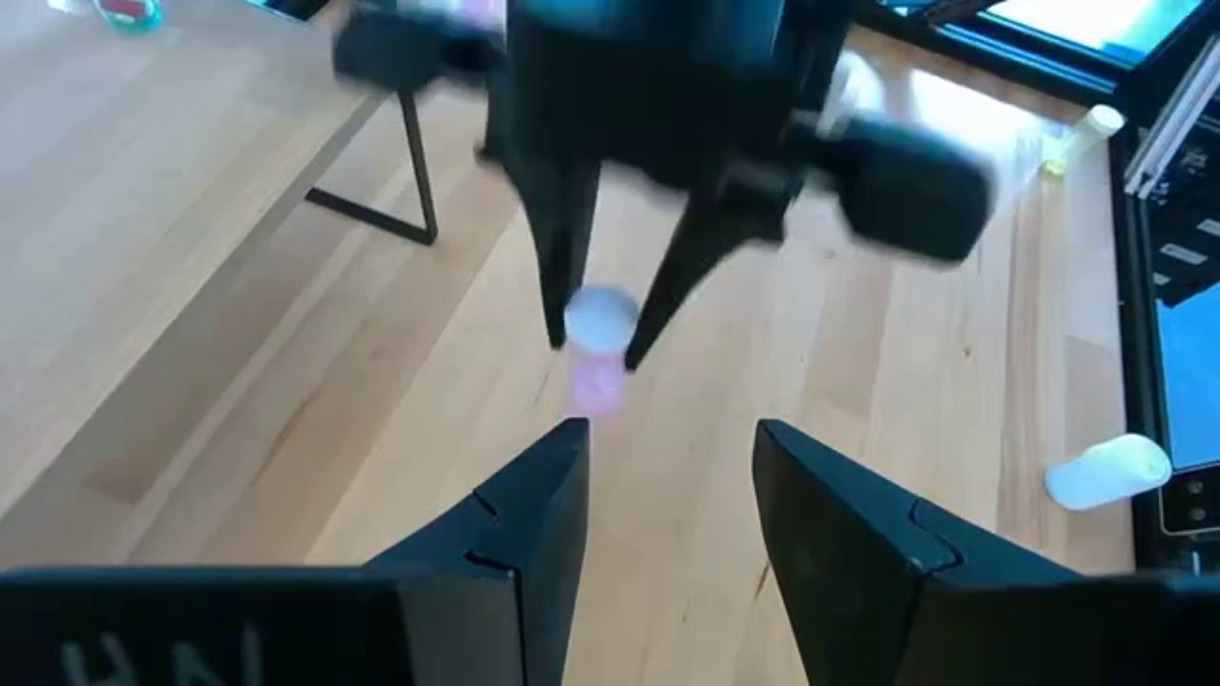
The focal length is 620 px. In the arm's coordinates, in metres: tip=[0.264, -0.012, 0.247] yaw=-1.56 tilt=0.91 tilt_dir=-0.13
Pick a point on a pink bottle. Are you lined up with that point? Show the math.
Pink bottle: at (599, 357)
Where the gripper would land, going straight down: (548, 634)
Offset right in the image ≈ 0.000 m
Offset up in the image ≈ 0.071 m
Image right, in the arm's axes = (cos(yaw), sin(yaw)) = (cos(-1.56), sin(-1.56)) = (0.011, -1.000)
Image up, in the arm's axes = (-sin(yaw), cos(yaw)) = (1.000, 0.011)
Move = offset right × image right + offset up × image up = 0.000 × (0.011, -1.000) + 0.071 × (1.000, 0.011) = (0.071, 0.001) m
New position = tip + move = (0.264, -0.012) + (0.071, 0.001) = (0.335, -0.011) m
Distance to move = √(0.071² + 0.001²) = 0.071 m
Lined up (within 0.02 m)? 0.071 ≥ 0.02, so no
